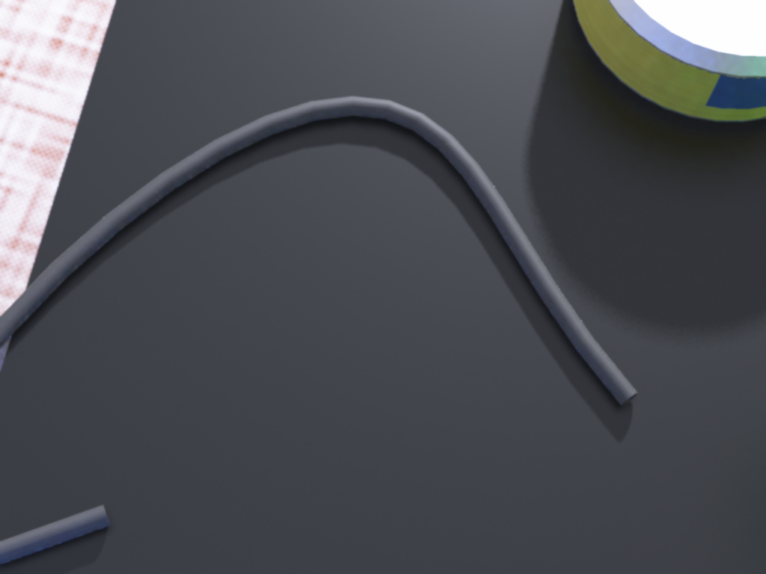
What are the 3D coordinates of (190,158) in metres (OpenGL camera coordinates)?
(-0.053, 0.035, -0.474)

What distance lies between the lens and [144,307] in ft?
1.519

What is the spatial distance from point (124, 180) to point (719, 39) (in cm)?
16.6

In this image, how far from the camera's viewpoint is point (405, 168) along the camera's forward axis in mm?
482

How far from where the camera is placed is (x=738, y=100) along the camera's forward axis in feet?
1.561

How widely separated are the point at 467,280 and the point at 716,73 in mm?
87

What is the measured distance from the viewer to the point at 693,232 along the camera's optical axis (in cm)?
47.9

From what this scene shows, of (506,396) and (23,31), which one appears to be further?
(23,31)

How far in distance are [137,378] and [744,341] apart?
16.3 cm

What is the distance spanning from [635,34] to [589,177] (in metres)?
0.042

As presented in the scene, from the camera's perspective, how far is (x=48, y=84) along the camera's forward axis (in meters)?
0.488

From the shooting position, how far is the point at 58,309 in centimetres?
46.1

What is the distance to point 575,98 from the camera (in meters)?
0.493

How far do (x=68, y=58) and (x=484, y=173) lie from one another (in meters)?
0.123

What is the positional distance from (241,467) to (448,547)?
5.7 centimetres

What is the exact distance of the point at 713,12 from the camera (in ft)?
1.525

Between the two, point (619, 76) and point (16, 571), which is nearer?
point (16, 571)

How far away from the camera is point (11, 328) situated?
1.490 ft

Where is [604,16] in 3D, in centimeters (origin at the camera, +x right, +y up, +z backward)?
(6.1, 7.5, -47.7)

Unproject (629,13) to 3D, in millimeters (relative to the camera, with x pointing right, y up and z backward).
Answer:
(66, 74, -466)
